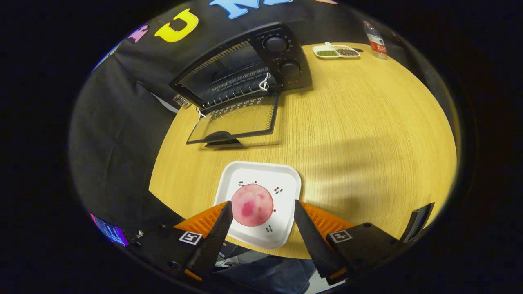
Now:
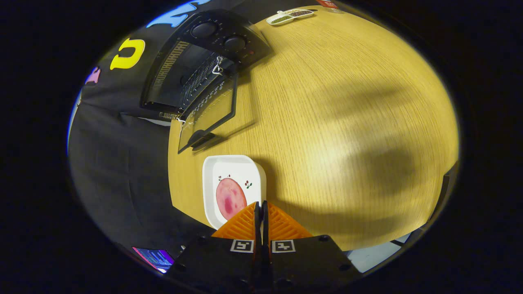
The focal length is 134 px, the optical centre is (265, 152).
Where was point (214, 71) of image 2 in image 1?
[261, 85]
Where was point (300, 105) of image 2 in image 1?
[321, 142]
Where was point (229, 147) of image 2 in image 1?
[246, 156]
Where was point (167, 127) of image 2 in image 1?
[172, 113]
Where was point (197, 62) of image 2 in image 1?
[235, 64]
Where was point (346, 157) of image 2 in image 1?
[343, 188]
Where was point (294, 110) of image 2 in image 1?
[316, 144]
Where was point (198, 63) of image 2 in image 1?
[237, 66]
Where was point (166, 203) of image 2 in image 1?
[139, 184]
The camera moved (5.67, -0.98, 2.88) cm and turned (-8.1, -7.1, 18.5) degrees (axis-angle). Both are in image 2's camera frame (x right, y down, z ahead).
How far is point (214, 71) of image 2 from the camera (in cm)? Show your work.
Same point in image 1: (261, 85)
Lens distortion: too large to triangulate
Depth by eye ≈ 17.8 cm
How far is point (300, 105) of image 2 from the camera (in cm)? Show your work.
Same point in image 1: (321, 142)
Lens distortion: too large to triangulate
Depth by eye ≈ 15.6 cm
